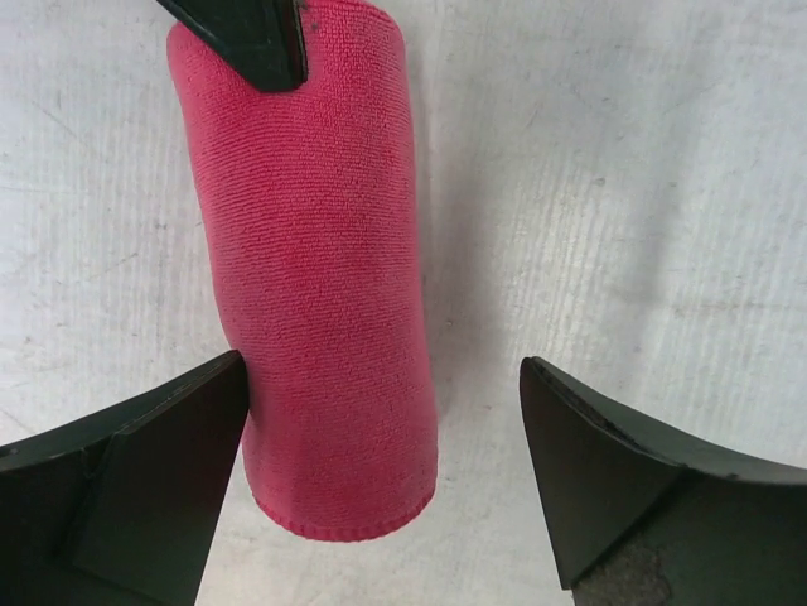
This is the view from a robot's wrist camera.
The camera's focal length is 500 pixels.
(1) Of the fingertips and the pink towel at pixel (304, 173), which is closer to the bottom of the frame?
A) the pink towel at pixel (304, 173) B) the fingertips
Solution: B)
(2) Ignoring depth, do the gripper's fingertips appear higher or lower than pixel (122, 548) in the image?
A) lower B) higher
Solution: B)
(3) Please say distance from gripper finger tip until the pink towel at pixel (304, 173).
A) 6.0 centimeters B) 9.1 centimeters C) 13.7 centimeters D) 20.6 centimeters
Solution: A)
